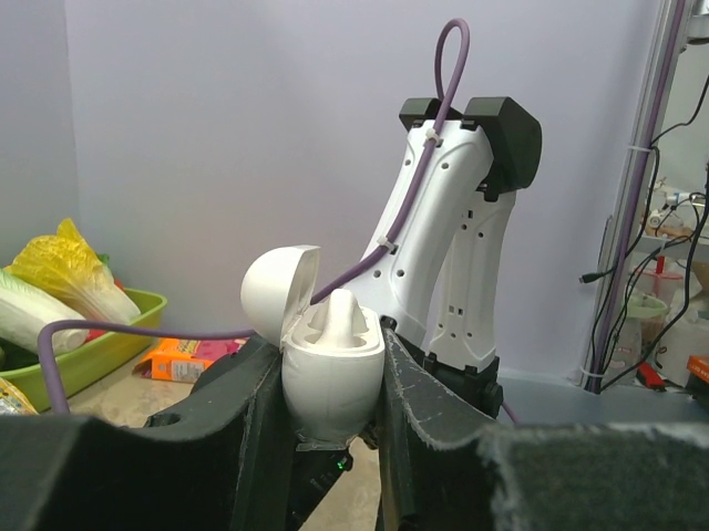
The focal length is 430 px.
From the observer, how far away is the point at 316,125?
2.489 ft

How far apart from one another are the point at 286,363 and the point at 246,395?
23 mm

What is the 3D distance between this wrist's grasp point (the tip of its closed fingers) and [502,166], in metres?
0.290

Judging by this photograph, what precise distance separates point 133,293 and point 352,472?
0.564 metres

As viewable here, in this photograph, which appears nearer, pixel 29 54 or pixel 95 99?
pixel 29 54

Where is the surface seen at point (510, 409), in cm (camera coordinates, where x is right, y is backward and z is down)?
(23.3, -67.4, 22.1)

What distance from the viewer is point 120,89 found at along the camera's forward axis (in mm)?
805

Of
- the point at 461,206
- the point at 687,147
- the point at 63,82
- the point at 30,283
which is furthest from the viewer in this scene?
the point at 63,82

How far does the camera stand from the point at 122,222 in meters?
0.865

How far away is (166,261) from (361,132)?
46.6cm

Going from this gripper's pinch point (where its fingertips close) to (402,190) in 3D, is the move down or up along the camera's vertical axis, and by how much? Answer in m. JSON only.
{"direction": "up", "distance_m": 0.087}

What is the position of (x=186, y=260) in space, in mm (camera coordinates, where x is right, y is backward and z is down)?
(-348, -857, -17)

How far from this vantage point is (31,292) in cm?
57.2

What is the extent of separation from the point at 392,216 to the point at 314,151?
0.475m

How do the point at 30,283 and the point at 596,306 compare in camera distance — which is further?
the point at 596,306

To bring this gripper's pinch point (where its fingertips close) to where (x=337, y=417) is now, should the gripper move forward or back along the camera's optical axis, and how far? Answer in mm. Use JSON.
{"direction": "back", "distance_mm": 52}

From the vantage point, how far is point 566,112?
691 mm

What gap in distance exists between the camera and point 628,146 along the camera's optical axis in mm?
683

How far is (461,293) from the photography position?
1.474ft

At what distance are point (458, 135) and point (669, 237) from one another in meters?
0.593

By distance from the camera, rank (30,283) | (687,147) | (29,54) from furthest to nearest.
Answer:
(29,54) > (687,147) > (30,283)

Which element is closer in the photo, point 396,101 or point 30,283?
point 30,283

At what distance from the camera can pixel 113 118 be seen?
0.821 meters

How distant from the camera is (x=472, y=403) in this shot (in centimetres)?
46.8

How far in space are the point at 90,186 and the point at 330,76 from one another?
21.02 inches

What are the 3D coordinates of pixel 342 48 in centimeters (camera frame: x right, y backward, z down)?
(-3.2, -72.4, -37.3)

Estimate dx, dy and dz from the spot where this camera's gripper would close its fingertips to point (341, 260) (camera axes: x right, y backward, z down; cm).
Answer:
(-2.9, -65.7, -4.0)
